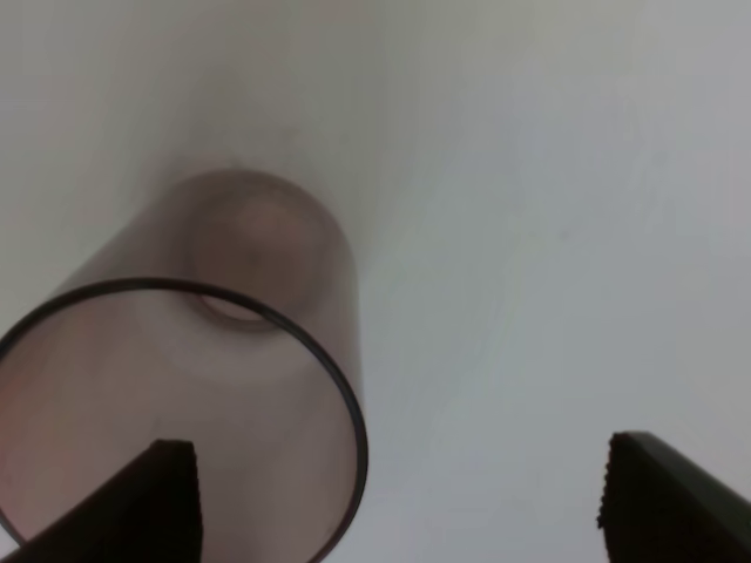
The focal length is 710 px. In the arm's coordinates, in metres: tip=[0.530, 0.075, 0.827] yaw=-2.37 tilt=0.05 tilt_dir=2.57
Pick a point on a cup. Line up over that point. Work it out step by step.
Cup: pixel (271, 270)
Going straight down, the gripper lands at: (385, 240)
Error right in the image: about -0.035 m
Error up in the image: about -0.009 m
Image right, in the arm's axes = (cos(yaw), sin(yaw)) = (cos(-2.37), sin(-2.37)) = (-0.717, -0.697)
Image up, in the arm's axes = (-sin(yaw), cos(yaw)) = (0.697, -0.717)
Move = error right * image right + error up * image up = -0.035 * (-0.717, -0.697) + (-0.009) * (0.697, -0.717) = (0.019, 0.031) m
Target = tip + move = (0.530, 0.075) + (0.019, 0.031) = (0.549, 0.106) m
Length of the move = sqrt(0.019^2 + 0.031^2) = 0.036 m
Lined up to begin with (within 0.02 m)? 0.036 >= 0.02, so no
